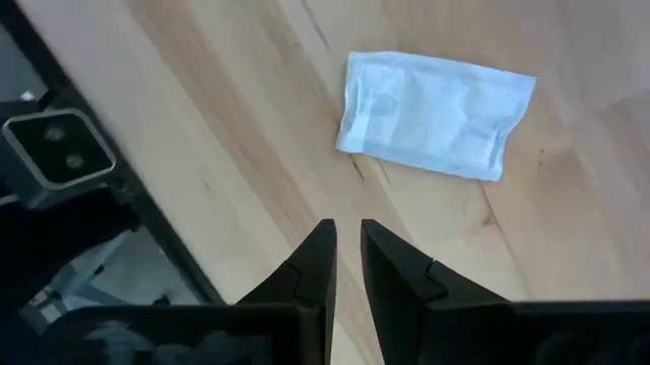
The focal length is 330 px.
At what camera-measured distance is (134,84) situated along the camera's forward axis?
200 millimetres

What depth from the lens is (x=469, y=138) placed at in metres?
0.164

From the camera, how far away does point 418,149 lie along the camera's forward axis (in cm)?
17.2

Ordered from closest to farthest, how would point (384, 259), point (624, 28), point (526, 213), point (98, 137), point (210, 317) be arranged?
point (210, 317), point (384, 259), point (624, 28), point (526, 213), point (98, 137)

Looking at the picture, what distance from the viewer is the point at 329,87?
17.4cm

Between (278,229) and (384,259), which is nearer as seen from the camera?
(384,259)

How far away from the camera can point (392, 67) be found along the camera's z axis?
0.162 metres

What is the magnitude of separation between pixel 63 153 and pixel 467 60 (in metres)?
0.218

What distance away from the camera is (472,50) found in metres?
0.154

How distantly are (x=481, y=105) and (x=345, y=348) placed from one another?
17.6cm

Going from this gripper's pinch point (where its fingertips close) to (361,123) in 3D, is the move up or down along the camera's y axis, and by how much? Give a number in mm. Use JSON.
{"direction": "up", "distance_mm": 49}

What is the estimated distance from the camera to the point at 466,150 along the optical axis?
16.6cm

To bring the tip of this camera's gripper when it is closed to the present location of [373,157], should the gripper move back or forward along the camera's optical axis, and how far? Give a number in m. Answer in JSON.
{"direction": "forward", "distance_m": 0.071}

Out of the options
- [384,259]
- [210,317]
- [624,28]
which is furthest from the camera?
[624,28]

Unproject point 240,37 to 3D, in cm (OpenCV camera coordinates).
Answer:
(-4.5, -7.8, 17.7)

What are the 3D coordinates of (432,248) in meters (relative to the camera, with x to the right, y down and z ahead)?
(0.062, 0.039, 0.189)

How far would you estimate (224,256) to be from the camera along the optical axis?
224 mm

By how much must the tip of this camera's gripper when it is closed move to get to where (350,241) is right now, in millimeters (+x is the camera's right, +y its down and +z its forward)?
(6, 18, 90)

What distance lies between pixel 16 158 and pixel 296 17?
15.9 centimetres

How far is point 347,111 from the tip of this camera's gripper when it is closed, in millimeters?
85

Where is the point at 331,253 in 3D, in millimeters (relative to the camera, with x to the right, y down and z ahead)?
(2, 18, 80)

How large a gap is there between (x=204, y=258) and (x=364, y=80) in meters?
0.159

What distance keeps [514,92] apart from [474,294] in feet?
0.420

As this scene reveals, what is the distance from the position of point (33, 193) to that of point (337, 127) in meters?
0.164

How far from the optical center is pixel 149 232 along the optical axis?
230 millimetres

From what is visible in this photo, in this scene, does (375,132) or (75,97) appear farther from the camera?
(75,97)
